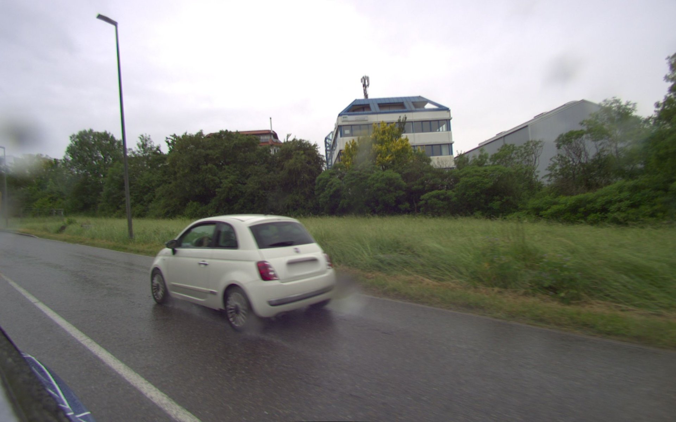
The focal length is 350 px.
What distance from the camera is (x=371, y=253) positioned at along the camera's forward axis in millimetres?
4281

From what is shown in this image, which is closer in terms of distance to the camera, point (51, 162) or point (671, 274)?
point (671, 274)

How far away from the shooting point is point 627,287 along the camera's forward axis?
4840 mm

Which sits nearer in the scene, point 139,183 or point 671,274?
point 671,274

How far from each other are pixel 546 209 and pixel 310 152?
75.7 ft

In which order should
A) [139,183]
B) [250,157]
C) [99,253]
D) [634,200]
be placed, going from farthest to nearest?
[139,183]
[250,157]
[634,200]
[99,253]

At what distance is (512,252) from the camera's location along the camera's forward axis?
599 cm

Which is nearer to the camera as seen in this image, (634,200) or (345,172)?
(634,200)

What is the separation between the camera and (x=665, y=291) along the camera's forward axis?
4.67 metres

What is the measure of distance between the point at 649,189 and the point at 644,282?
907 inches

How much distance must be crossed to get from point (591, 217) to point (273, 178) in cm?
2607

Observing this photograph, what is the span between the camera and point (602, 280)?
5.11 metres

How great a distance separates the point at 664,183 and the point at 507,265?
22380mm

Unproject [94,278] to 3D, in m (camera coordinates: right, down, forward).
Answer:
(-5.99, 1.69, 8.85)

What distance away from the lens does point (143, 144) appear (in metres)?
51.8

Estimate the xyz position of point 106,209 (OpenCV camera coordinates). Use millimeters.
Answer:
(-31868, 6, 49569)

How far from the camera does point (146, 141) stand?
169ft

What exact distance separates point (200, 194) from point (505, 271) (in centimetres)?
3572

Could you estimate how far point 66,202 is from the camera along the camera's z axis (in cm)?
6420

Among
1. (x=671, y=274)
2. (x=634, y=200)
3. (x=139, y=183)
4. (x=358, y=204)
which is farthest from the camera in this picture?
(x=139, y=183)

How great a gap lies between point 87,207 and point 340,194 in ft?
167

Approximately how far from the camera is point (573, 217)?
74.3ft

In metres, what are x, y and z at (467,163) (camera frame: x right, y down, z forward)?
(12.55, -4.21, 32.67)
